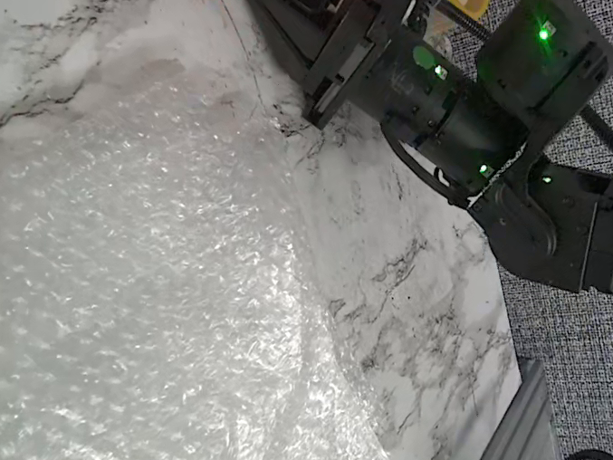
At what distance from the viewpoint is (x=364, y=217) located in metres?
0.460

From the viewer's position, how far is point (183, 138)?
29.7cm

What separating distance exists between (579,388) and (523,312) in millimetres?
109

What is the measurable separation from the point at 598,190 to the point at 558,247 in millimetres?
38

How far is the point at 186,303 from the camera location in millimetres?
298

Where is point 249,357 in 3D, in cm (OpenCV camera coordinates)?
(-2.6, 6.1, 31.8)

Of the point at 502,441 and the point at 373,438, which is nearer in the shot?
the point at 373,438

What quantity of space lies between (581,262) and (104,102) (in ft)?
0.857

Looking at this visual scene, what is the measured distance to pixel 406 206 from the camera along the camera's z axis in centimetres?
51.4

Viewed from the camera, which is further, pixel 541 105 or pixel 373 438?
pixel 373 438

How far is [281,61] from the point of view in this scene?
38.6 cm

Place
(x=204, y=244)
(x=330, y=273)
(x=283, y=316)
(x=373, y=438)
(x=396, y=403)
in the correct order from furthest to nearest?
(x=396, y=403) > (x=330, y=273) > (x=373, y=438) > (x=283, y=316) > (x=204, y=244)

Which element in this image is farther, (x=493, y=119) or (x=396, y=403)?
(x=396, y=403)

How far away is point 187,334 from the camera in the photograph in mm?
297

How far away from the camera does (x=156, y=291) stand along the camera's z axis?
0.947 ft

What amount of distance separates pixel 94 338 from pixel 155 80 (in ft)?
0.409

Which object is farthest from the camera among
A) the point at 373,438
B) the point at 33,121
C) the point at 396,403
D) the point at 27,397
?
the point at 396,403

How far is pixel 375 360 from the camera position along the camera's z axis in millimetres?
449

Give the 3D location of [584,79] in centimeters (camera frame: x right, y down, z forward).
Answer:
(15.0, -7.6, 30.7)

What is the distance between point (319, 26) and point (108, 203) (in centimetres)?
15.5

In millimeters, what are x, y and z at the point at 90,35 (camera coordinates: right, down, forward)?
(-95, -82, 291)

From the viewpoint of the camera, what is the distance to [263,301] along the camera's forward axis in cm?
32.6

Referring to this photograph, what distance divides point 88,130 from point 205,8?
12.0cm
